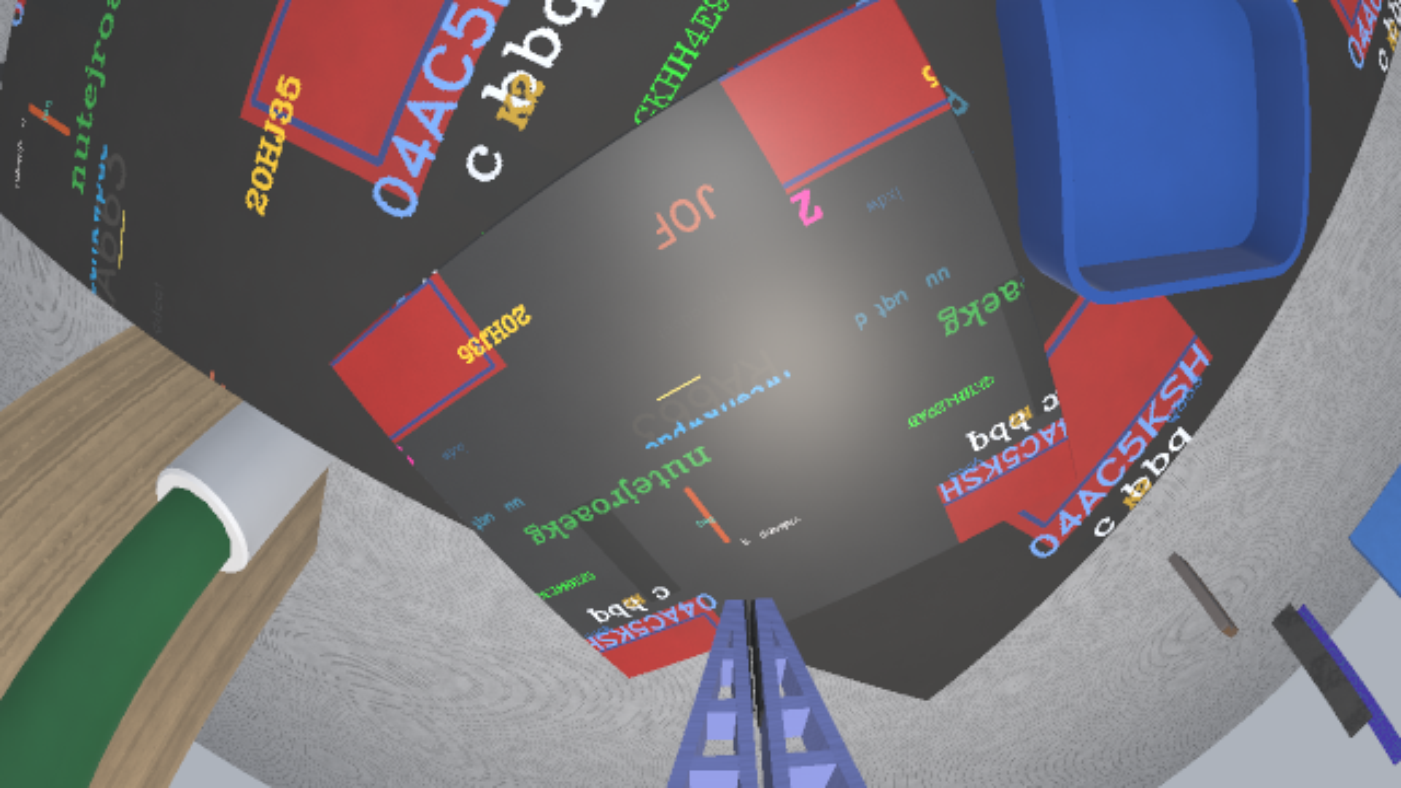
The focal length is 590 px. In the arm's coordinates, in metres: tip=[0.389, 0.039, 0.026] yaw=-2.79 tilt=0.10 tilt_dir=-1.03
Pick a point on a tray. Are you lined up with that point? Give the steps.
Tray: pixel (1159, 141)
Where the gripper would land: (735, 437)
Error right in the picture ≈ 0.204 m
Error up in the picture ≈ 0.106 m
Picture right, in the arm's axes = (cos(yaw), sin(yaw)) = (cos(-2.79), sin(-2.79)) = (-0.939, -0.344)
Picture up, in the arm's axes = (-sin(yaw), cos(yaw)) = (0.344, -0.939)
Move = error right · picture right + error up · picture up = 0.204 · (-0.939, -0.344) + 0.106 · (0.344, -0.939) = (-0.155, -0.170) m
Target = tip + move = (0.389, 0.039) + (-0.155, -0.170) = (0.234, -0.131) m
Distance to move = √((-0.155)² + (-0.170)²) = 0.230 m
Lined up (within 0.02 m)? 0.230 ≥ 0.02, so no
